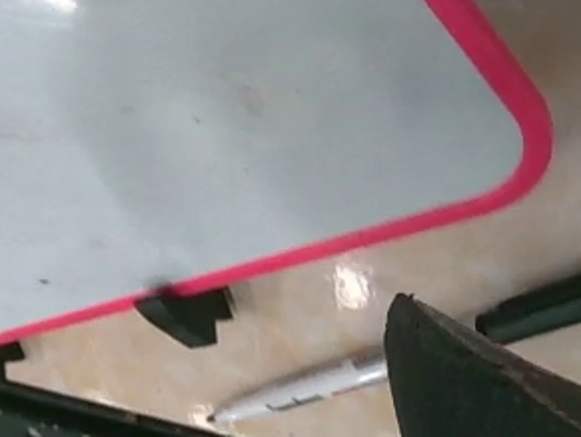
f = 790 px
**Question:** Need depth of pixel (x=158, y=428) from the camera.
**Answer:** ~0.352 m

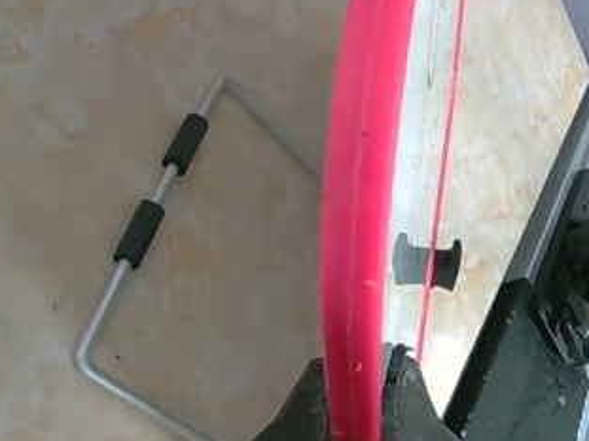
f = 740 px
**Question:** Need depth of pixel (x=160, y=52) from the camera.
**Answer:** ~0.319 m

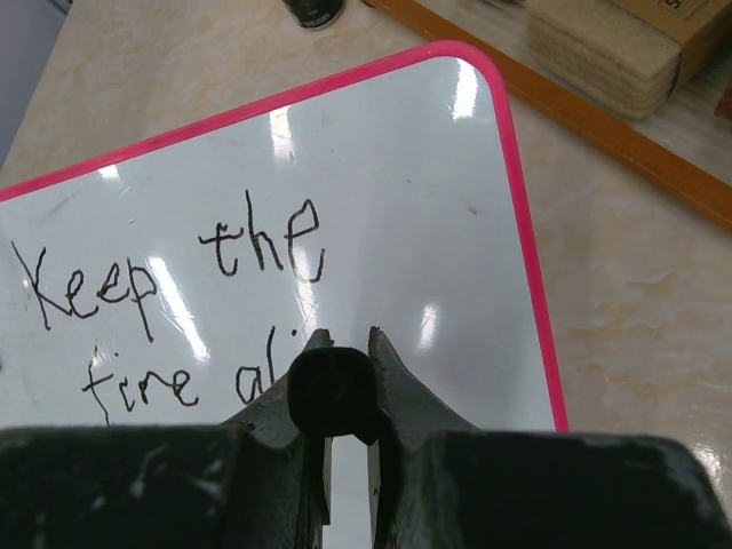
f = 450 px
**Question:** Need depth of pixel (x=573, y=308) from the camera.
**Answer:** ~0.285 m

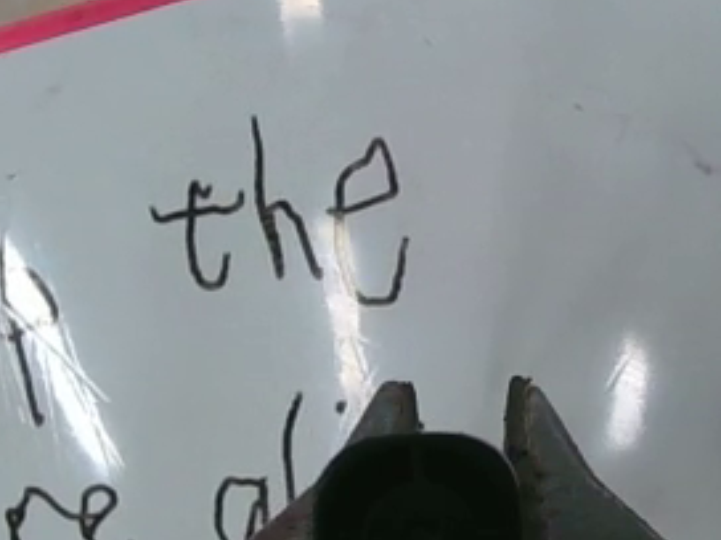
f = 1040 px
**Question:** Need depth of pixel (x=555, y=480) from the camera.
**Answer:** ~0.104 m

